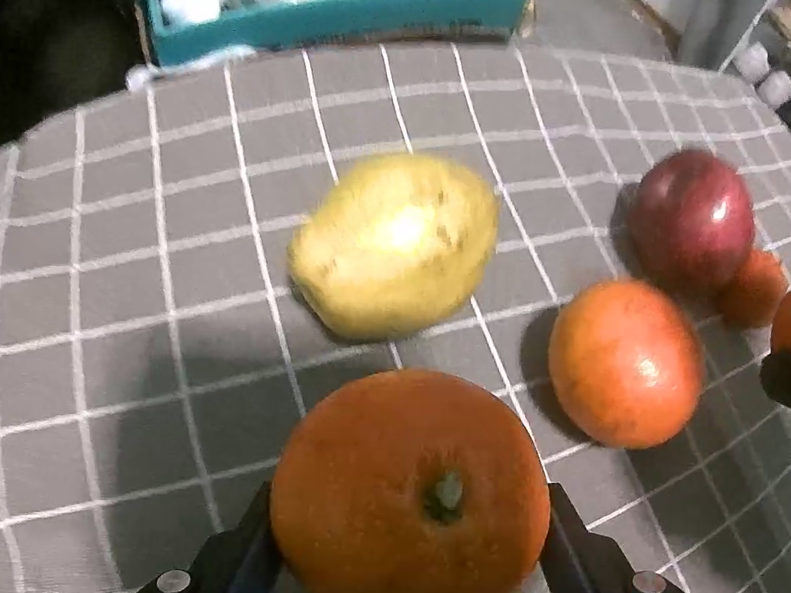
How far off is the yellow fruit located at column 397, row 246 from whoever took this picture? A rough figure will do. 13 cm
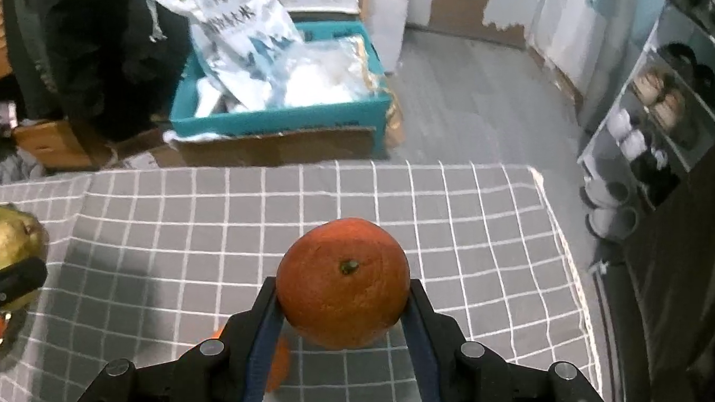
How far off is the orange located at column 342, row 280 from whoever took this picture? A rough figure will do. 9 cm
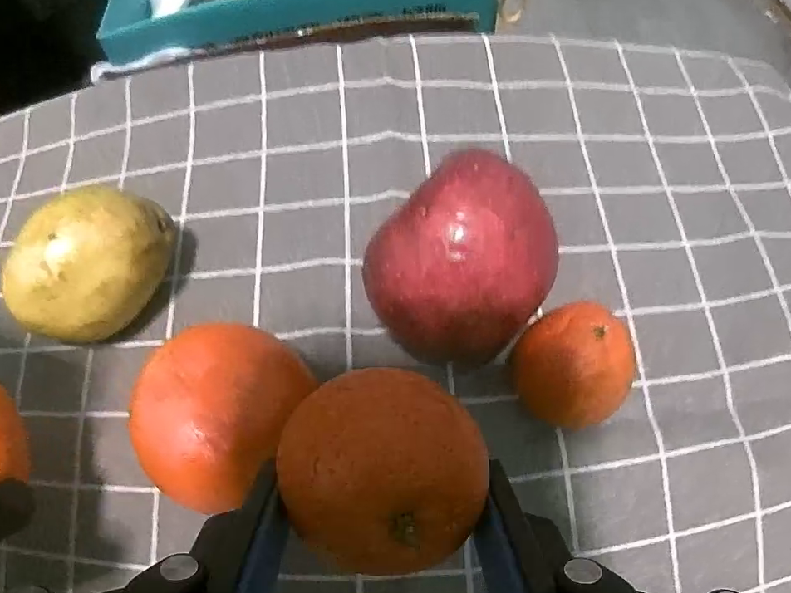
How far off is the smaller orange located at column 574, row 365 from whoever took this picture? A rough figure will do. 16 cm
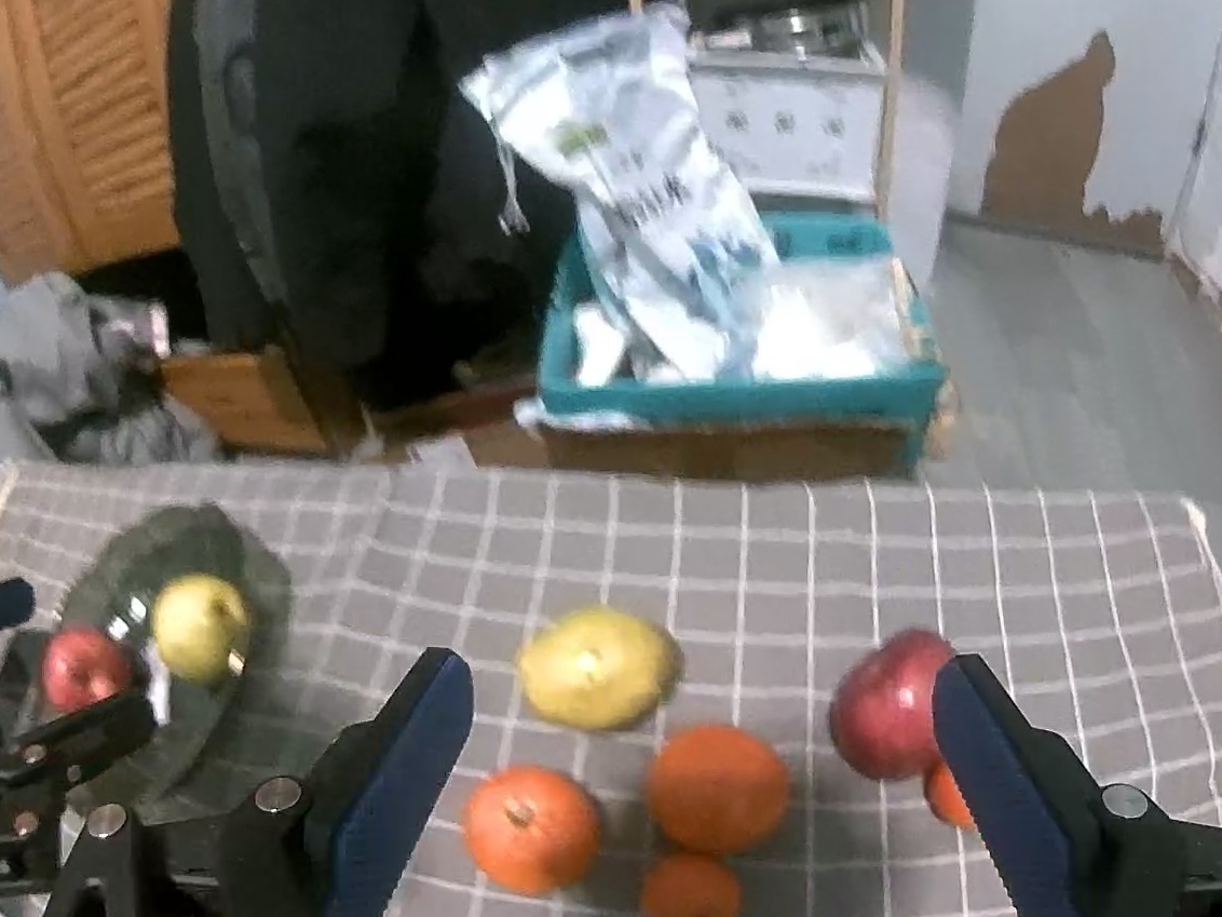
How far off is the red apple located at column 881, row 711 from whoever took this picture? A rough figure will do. 29 cm
